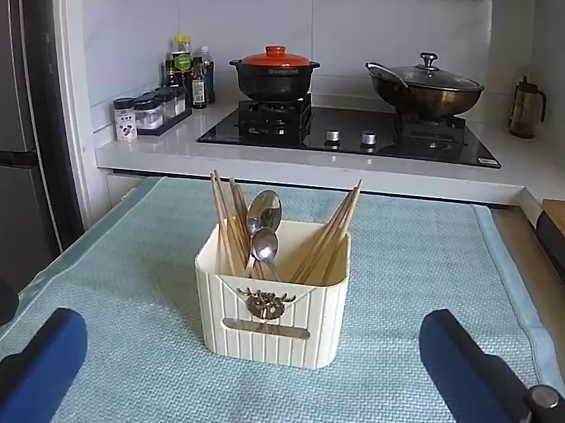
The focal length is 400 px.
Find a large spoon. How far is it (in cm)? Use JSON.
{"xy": [266, 212], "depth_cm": 47.6}
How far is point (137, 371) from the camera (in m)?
0.427
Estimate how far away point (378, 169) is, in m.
0.820
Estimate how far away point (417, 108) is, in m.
0.928
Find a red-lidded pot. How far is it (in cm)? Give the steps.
Location: (274, 75)
Edges: (237, 73), (312, 73)
Span in pixels = 312 - 237 = 75 px
Actual span ≈ 20.1 cm
Distance from the camera = focal length × actual span / span in pixels = 400 × 20.1 / 75 = 107.2 cm
